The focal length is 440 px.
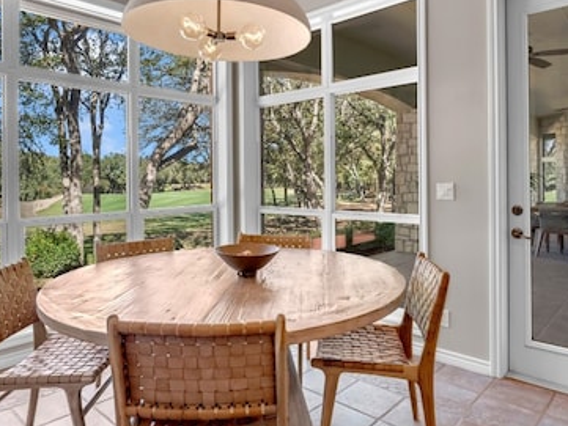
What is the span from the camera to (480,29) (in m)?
2.57

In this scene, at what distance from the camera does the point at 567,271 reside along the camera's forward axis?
8.48ft

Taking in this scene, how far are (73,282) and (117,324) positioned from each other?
33.8 inches

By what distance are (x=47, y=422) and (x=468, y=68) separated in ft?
9.97

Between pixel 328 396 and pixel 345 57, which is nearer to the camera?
pixel 328 396

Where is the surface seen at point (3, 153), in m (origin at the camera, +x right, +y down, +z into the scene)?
(-1.82, -0.40, 2.83)

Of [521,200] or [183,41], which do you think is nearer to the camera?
[183,41]

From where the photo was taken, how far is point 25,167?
9.71 feet

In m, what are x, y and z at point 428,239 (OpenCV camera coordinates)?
(0.96, 0.17, 2.93)

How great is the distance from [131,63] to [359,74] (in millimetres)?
1836

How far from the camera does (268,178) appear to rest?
4.12 metres

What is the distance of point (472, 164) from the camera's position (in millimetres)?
2690

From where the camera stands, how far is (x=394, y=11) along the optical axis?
3095mm

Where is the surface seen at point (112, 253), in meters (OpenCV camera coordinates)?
(-1.01, 0.23, 2.61)

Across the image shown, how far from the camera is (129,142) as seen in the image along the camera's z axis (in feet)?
11.5

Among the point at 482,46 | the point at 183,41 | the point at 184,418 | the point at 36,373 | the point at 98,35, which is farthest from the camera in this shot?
the point at 98,35

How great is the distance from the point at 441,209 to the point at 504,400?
3.65ft

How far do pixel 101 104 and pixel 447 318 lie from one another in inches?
115

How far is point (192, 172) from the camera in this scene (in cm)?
397

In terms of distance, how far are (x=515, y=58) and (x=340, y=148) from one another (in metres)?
1.42

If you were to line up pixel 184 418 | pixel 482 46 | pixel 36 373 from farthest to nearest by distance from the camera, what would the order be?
pixel 482 46
pixel 36 373
pixel 184 418

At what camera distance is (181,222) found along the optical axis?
12.9 feet

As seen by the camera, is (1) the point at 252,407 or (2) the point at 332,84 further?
(2) the point at 332,84
